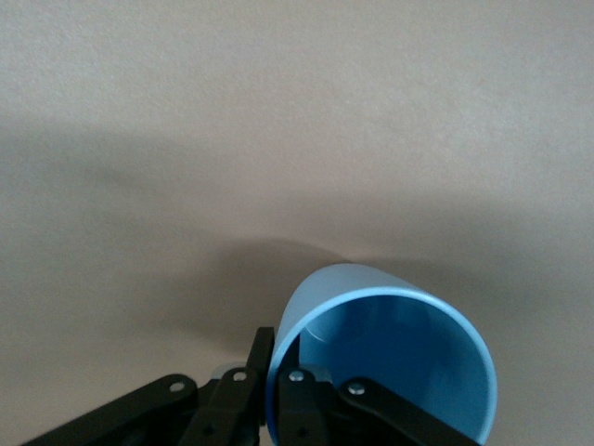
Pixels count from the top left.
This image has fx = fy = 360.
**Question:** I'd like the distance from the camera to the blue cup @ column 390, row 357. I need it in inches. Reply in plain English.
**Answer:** The distance from the camera to the blue cup @ column 390, row 357 is 7.5 in.

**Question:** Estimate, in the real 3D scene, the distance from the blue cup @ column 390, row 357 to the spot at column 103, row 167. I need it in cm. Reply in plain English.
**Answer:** Measured in 3D, the distance from the blue cup @ column 390, row 357 to the spot at column 103, row 167 is 18.3 cm.

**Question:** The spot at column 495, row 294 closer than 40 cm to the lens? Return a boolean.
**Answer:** true

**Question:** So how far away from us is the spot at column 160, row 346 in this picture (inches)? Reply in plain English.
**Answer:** In camera coordinates, the spot at column 160, row 346 has a depth of 8.7 in.

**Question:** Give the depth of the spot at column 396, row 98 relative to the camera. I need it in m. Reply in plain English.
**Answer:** From the lens, the spot at column 396, row 98 is about 0.194 m away.

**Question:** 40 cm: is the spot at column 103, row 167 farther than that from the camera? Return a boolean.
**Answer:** false

